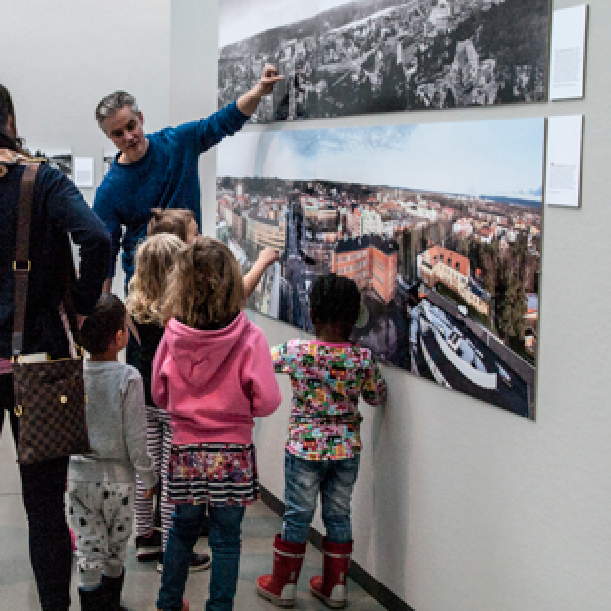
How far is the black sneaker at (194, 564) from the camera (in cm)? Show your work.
Opposite edges: (155, 565), (211, 563)
Physical span across the line of sight ≈ 24.8 cm
Span in pixels = sqrt((211 - 155)^2 + (565 - 563)^2) = 56 px
Focal length ≈ 1090 px
Depth = focal length * physical span / span in pixels = 1090 * 24.8 / 56 = 482.7 cm
